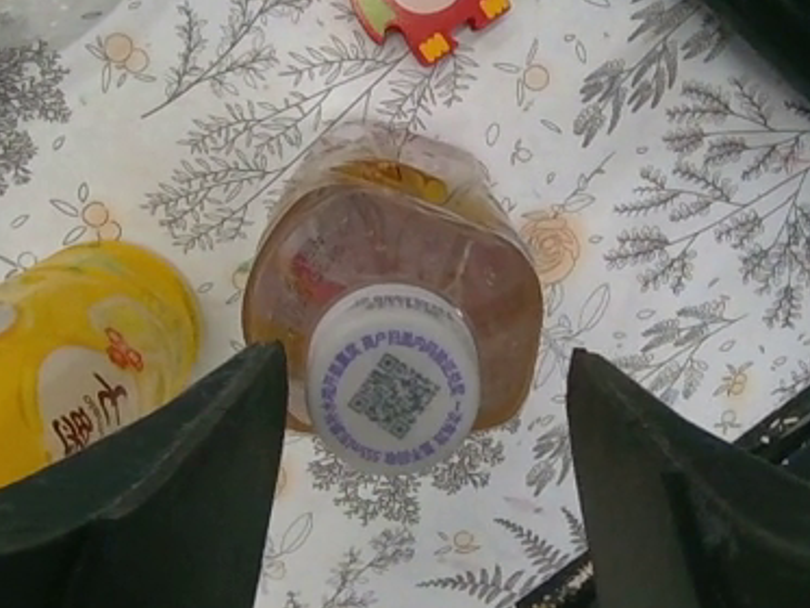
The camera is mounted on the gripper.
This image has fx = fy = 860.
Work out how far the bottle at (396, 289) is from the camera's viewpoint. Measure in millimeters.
146 millimeters
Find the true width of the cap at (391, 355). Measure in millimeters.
29 millimeters
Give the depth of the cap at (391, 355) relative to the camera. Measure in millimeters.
140 millimeters
